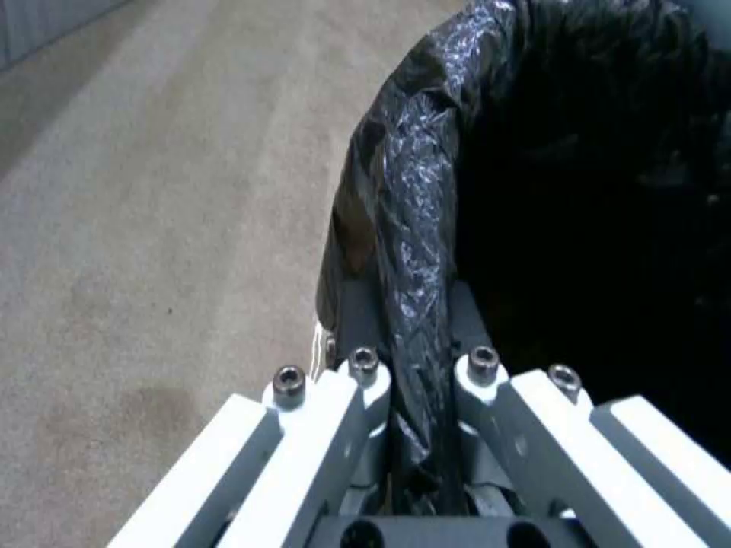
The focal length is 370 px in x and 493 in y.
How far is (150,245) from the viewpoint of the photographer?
561 millimetres

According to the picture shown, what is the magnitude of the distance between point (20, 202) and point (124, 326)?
0.682 feet

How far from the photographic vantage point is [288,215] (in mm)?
680

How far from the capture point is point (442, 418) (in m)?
0.090

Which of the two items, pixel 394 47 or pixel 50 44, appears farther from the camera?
pixel 394 47

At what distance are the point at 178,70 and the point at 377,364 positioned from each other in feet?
2.778

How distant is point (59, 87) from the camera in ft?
2.081

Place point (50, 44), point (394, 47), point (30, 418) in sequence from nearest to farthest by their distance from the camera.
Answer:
1. point (30, 418)
2. point (50, 44)
3. point (394, 47)

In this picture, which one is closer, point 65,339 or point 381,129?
point 381,129

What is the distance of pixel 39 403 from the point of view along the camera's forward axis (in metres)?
0.417

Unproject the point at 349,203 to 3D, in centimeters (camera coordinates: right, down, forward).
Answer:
(-0.7, -1.9, 13.9)

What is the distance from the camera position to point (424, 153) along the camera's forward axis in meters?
0.114

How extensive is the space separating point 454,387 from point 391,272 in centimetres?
2.8

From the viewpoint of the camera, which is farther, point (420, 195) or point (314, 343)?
point (314, 343)

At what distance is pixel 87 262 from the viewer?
0.511 m

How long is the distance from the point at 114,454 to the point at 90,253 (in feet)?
0.740

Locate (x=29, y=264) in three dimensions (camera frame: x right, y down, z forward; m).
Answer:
(-0.444, -0.008, 0.482)

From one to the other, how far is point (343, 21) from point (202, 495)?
1.234 meters

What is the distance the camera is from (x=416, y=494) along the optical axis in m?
0.087

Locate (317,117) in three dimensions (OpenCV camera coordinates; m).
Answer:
(-0.113, -0.265, 0.851)

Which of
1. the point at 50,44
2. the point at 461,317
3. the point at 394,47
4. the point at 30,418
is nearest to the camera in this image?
the point at 461,317

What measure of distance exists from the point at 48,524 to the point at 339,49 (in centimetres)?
97.5

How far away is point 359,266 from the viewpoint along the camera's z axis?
13.4cm
